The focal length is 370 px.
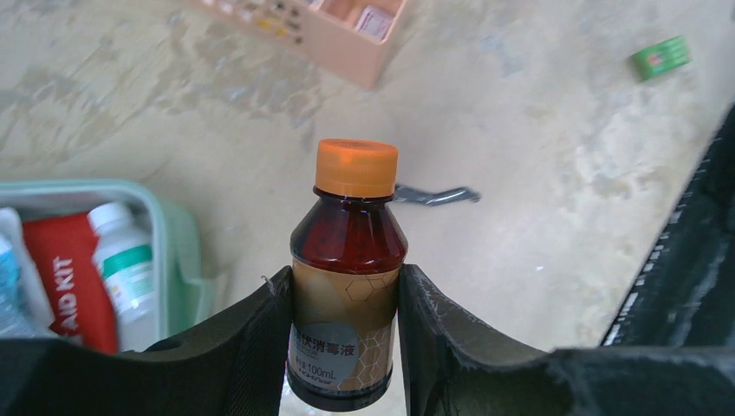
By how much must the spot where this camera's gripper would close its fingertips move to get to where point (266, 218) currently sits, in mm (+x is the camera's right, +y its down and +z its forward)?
(-96, -18, 216)

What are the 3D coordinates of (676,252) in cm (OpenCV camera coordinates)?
(33.7, 4.6, 41.0)

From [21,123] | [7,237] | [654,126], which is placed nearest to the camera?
[7,237]

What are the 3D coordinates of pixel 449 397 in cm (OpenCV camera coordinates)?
(1.5, 3.6, 7.3)

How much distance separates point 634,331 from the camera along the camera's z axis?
39.0 cm

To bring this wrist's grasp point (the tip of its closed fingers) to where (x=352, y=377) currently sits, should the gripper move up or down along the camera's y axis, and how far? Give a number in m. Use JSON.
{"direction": "down", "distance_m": 0.033}

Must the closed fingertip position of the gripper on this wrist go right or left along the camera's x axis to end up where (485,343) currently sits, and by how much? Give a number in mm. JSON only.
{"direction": "right", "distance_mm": 31}

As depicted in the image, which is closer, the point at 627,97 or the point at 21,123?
the point at 21,123

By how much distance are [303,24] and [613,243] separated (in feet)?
1.284

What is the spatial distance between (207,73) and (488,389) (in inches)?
16.22

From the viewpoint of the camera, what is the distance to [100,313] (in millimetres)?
315

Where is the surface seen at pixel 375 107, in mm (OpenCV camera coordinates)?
(3, -110, 395)

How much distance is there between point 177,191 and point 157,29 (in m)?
0.171

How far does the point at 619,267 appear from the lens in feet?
1.322

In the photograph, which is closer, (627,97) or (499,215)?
(499,215)

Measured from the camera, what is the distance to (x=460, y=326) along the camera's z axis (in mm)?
89

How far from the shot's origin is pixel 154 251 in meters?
0.271

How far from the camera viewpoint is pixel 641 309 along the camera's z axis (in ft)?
1.297

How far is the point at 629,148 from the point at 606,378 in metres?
0.488

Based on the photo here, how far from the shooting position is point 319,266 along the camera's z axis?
12.2 centimetres

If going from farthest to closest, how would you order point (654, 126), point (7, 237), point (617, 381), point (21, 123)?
point (654, 126) → point (21, 123) → point (7, 237) → point (617, 381)

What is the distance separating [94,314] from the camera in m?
0.314

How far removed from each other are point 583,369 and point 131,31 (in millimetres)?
476

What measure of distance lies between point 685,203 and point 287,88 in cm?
46.3

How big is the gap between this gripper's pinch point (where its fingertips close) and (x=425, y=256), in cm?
23.9

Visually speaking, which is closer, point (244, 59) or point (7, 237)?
point (7, 237)

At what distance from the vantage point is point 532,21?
17.10 inches
